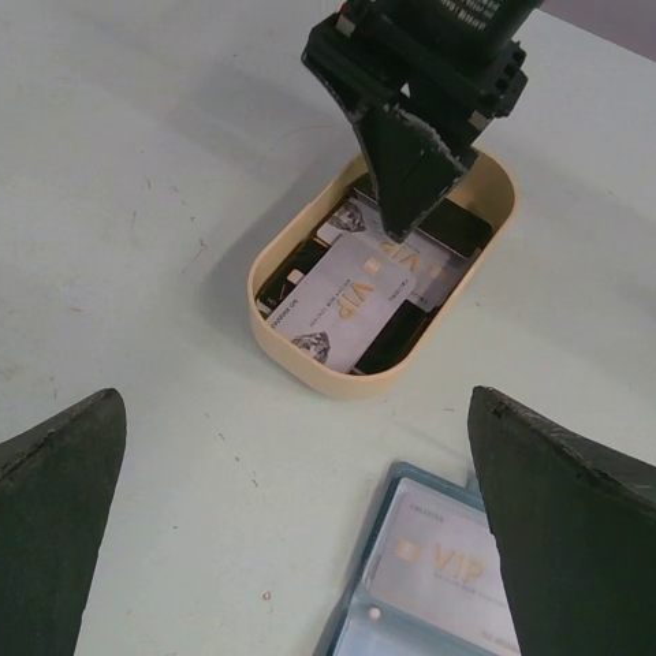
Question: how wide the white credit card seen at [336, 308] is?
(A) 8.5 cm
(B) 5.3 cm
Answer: (B) 5.3 cm

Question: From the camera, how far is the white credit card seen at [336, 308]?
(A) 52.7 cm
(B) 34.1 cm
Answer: (B) 34.1 cm

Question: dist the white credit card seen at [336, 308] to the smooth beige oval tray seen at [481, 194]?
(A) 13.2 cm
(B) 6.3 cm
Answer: (A) 13.2 cm

